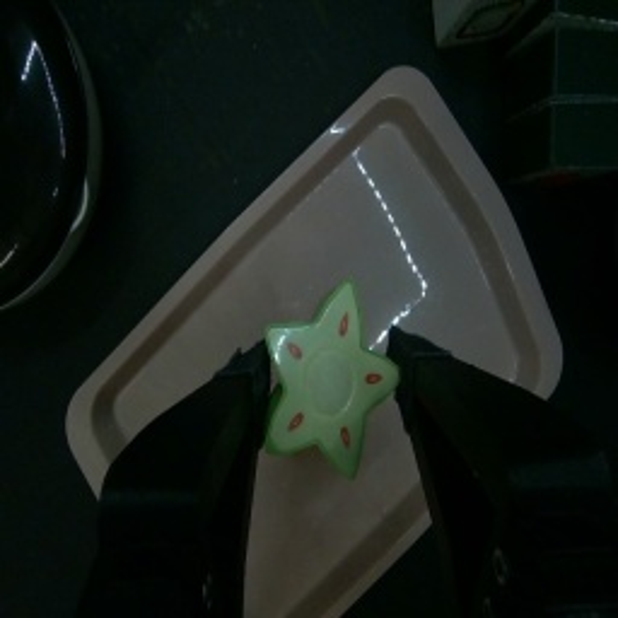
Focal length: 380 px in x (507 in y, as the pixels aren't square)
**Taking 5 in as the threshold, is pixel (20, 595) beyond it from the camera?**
Yep.

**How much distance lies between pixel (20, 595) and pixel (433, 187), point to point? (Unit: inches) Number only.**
9.5

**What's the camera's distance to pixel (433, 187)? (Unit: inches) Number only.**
7.2

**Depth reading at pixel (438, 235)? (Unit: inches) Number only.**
7.2

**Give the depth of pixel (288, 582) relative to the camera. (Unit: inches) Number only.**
7.2

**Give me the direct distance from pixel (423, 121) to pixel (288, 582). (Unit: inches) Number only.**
6.9

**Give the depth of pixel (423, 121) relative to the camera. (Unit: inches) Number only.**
6.8

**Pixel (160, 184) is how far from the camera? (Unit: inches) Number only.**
6.9

